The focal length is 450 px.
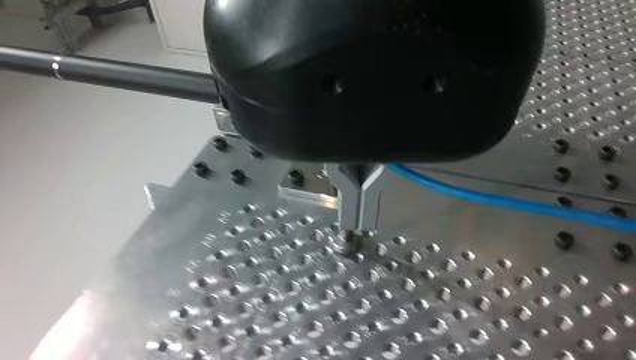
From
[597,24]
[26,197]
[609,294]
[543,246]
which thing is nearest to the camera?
[609,294]

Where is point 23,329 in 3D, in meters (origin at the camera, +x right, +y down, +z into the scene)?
(-0.696, 0.324, 1.063)

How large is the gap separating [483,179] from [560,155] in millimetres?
62

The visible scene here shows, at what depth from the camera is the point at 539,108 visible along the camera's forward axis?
36.5 centimetres

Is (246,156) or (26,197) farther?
(26,197)

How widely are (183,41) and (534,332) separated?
6.177 ft

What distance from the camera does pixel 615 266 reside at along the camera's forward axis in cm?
25.6

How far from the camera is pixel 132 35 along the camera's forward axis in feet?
6.694

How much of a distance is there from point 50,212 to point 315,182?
4.189 ft

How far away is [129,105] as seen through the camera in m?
1.667

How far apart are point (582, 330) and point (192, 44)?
1.869m

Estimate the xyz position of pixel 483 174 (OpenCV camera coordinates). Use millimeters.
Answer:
(111, -11, 314)

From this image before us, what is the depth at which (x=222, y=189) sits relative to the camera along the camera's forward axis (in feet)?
1.040

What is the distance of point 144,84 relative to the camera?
0.492 metres

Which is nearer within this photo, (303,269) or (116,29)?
(303,269)

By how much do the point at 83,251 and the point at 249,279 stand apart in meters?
1.130

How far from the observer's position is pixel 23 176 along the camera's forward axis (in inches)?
56.69

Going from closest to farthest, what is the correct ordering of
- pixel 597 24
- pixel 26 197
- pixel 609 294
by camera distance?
pixel 609 294
pixel 597 24
pixel 26 197

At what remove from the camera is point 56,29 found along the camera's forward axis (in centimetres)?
186.5

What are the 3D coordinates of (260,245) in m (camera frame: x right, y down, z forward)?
(-0.038, 0.034, 0.279)

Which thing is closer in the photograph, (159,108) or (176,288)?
(176,288)

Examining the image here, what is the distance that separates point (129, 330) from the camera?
242 millimetres

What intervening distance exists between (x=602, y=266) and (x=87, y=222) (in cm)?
131.4
